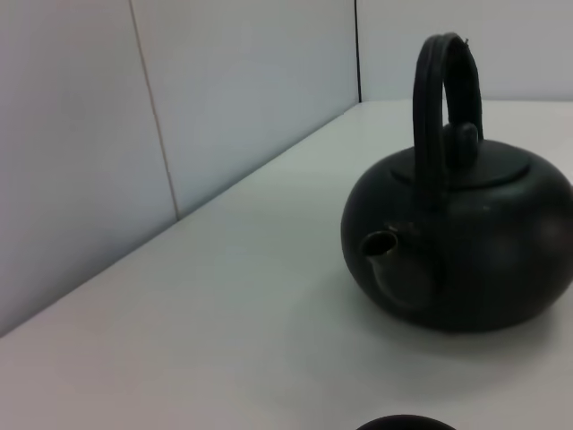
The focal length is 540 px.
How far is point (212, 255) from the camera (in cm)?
43.3
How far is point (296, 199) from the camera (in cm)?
51.4
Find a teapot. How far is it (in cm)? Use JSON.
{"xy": [474, 243], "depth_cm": 26.9}
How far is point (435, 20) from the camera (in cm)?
70.9
